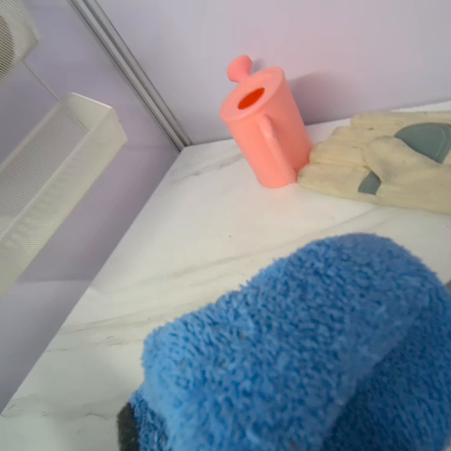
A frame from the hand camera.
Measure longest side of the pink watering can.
20.5 centimetres
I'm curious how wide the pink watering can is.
8.9 centimetres
